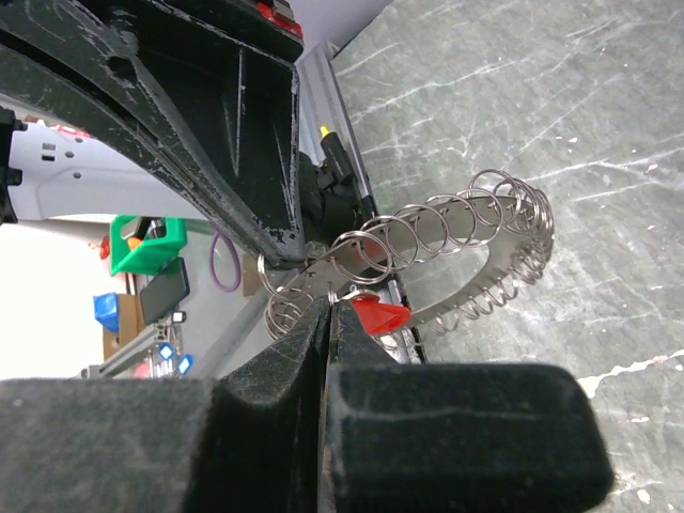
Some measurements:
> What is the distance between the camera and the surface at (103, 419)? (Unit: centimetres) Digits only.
3.3
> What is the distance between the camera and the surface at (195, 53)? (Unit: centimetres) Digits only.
14.7
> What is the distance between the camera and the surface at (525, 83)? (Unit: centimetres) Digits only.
41.3
